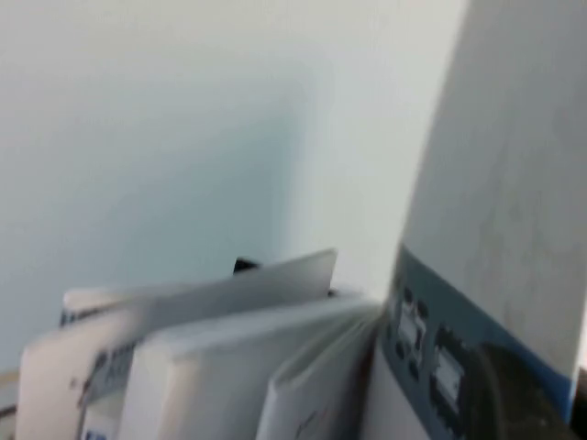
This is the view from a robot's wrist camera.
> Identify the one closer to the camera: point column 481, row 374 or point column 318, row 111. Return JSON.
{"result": "point column 481, row 374"}
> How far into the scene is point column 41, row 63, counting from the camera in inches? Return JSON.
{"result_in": 17}
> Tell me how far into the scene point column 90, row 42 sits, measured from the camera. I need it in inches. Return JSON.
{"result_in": 17}
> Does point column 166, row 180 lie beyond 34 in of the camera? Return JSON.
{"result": false}
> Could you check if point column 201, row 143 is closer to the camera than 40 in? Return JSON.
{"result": true}
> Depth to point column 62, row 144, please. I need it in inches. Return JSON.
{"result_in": 18}
